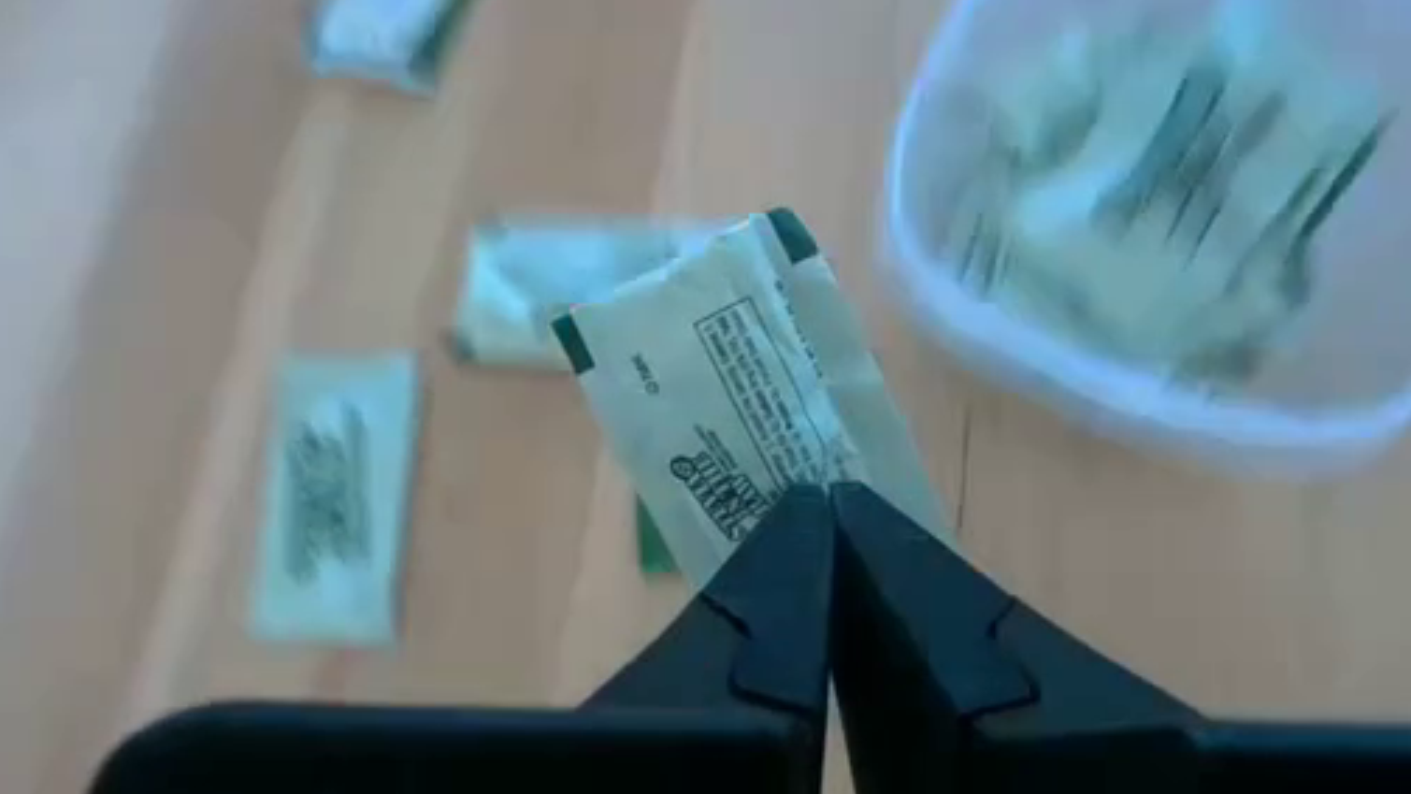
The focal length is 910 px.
> longest dimension the pale sachet at pixel [346, 405]
Measure in m. Number only.
0.06
> What's the depth of the pale sachet at pixel [346, 405] in this frame (m)? Number only.
0.20
